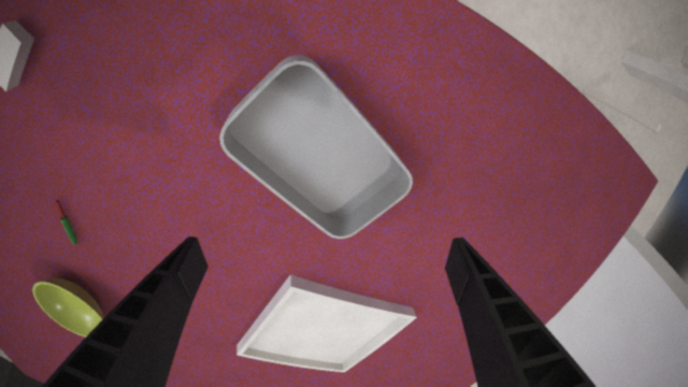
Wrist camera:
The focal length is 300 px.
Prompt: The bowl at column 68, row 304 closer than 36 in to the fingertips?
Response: yep

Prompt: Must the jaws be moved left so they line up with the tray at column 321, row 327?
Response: yep

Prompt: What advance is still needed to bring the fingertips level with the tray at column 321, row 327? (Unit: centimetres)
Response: approximately 10.4 cm

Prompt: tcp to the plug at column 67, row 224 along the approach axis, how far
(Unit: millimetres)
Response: approximately 56 mm

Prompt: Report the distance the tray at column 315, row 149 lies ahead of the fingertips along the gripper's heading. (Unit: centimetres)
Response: approximately 9.8 cm

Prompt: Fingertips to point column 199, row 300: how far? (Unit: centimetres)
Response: approximately 22.4 cm

